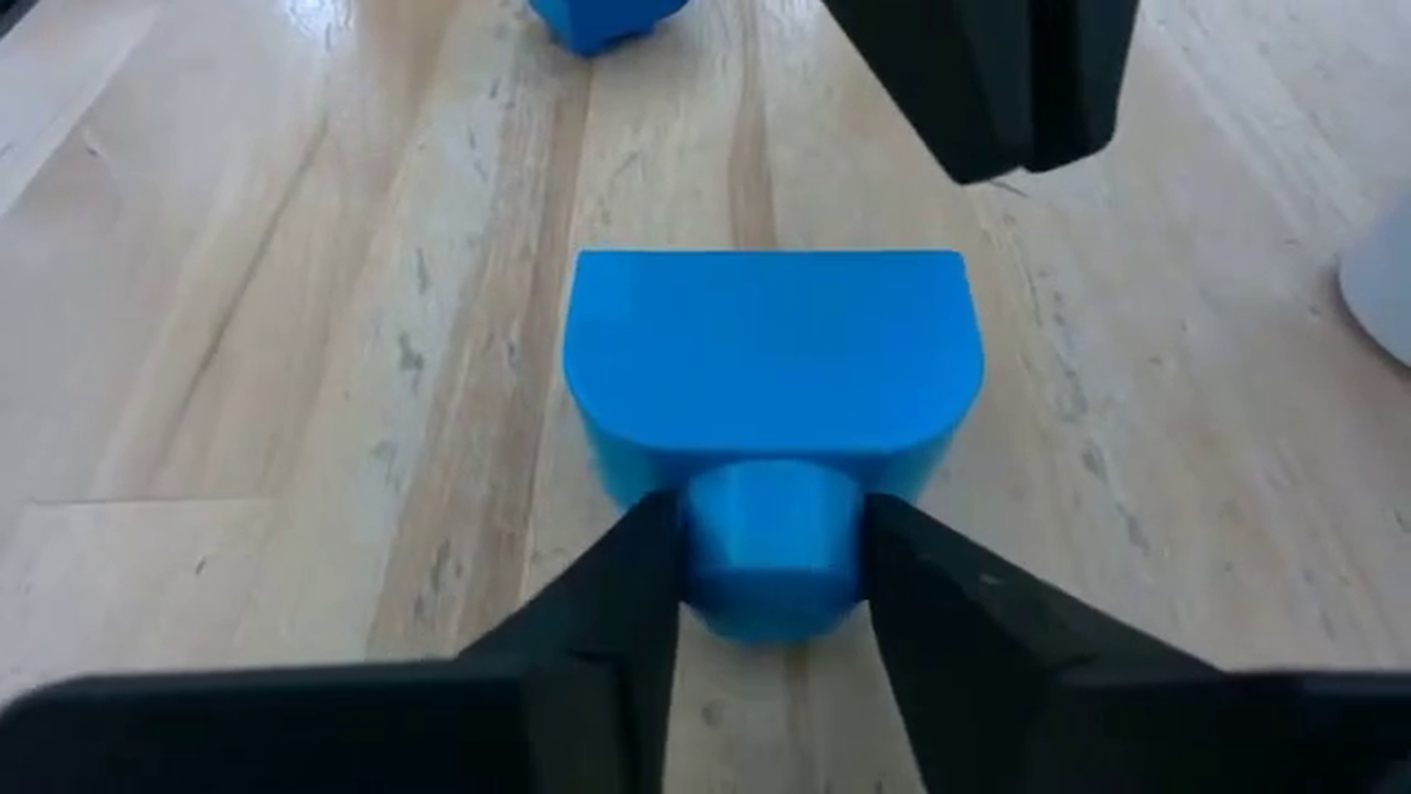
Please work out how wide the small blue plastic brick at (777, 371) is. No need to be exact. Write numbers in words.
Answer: five centimetres
